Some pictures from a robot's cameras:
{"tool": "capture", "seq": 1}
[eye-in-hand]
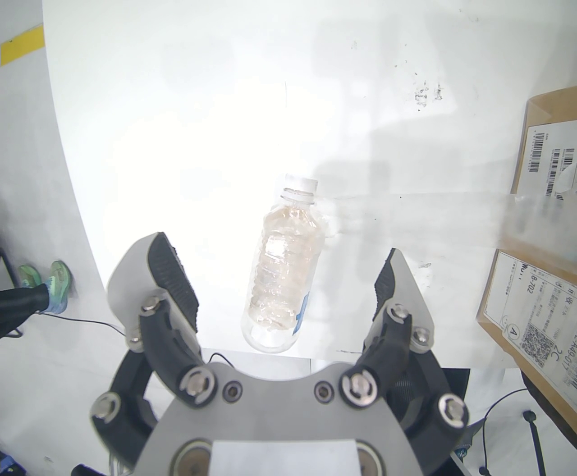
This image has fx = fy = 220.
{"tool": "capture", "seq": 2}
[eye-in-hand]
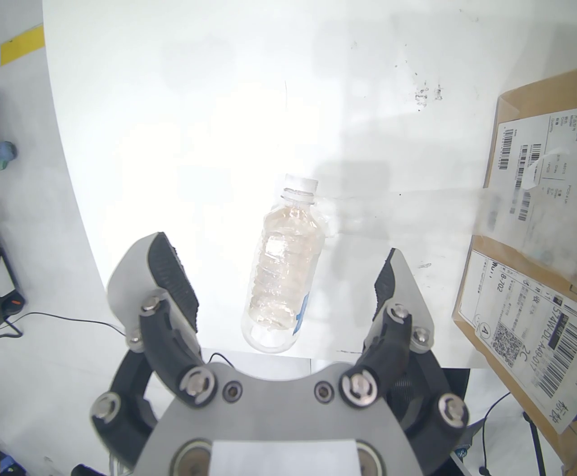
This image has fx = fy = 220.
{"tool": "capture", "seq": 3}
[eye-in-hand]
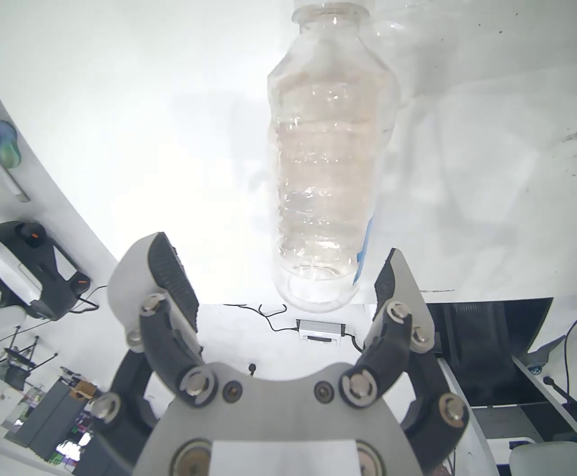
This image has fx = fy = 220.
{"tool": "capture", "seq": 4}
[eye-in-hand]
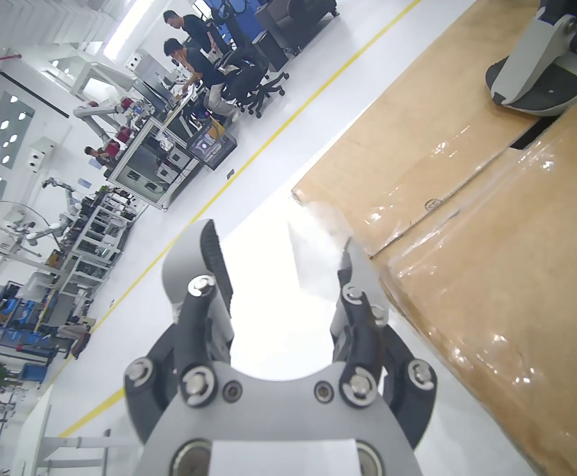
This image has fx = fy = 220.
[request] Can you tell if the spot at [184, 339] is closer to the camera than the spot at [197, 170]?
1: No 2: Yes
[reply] 2: Yes
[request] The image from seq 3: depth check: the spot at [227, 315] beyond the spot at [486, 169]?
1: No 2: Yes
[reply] 2: Yes
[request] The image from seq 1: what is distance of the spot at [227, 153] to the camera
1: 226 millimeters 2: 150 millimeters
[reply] 1: 226 millimeters
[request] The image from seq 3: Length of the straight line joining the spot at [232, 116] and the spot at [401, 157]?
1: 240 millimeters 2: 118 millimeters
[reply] 2: 118 millimeters
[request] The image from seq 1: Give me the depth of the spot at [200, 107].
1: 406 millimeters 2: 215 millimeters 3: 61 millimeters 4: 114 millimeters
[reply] 2: 215 millimeters
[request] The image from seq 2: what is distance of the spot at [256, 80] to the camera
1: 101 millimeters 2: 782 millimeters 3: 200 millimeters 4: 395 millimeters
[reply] 3: 200 millimeters
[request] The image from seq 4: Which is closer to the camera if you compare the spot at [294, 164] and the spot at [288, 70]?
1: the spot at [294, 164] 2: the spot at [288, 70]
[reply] 1: the spot at [294, 164]
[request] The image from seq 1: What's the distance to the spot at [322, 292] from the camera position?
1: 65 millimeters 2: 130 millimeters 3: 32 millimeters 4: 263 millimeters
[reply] 4: 263 millimeters
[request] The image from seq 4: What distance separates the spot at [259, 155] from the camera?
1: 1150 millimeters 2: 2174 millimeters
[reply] 2: 2174 millimeters
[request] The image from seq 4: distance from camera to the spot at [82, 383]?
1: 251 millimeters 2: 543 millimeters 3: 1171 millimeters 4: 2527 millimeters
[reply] 4: 2527 millimeters
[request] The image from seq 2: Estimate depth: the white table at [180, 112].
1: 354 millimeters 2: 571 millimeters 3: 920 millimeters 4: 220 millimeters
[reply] 4: 220 millimeters
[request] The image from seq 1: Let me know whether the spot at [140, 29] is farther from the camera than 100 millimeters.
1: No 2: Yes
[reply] 2: Yes
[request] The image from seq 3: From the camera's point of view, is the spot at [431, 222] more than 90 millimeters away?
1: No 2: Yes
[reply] 2: Yes
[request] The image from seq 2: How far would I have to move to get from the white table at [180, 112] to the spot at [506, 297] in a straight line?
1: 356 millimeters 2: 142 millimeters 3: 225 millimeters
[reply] 1: 356 millimeters
